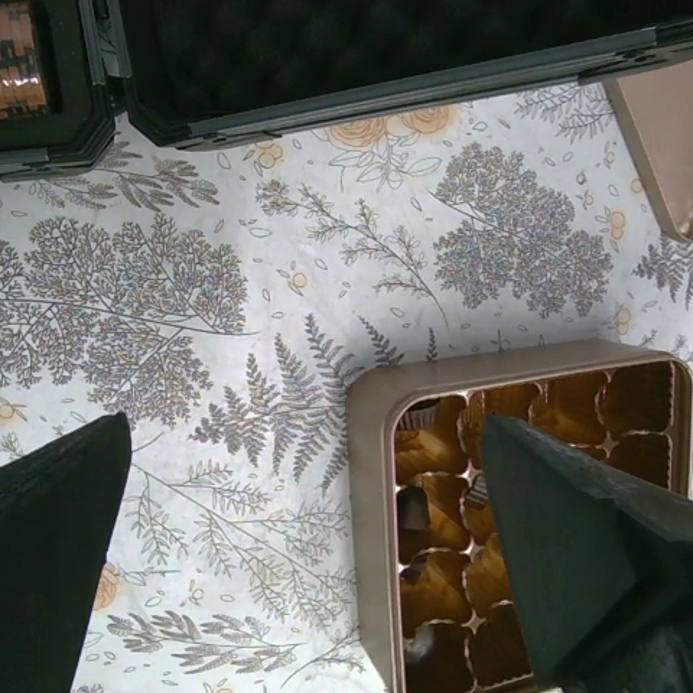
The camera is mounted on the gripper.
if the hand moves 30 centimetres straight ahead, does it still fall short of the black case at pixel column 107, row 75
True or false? false
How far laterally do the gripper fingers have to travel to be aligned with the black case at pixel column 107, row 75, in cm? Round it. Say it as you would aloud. left eight centimetres
